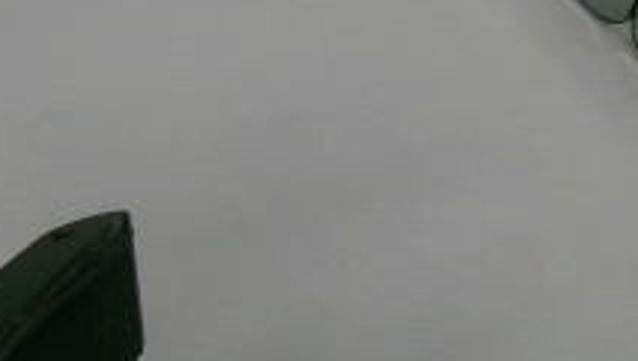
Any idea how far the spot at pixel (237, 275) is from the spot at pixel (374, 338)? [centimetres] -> 4.0 cm
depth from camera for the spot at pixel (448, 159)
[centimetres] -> 20.8 cm
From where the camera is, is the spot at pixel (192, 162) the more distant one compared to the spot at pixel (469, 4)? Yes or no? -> No
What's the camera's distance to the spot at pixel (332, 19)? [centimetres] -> 25.6 cm
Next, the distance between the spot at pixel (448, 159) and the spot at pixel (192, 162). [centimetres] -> 8.1 cm
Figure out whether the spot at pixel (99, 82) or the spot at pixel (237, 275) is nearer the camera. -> The spot at pixel (237, 275)
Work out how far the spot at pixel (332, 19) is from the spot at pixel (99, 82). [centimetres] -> 9.1 cm
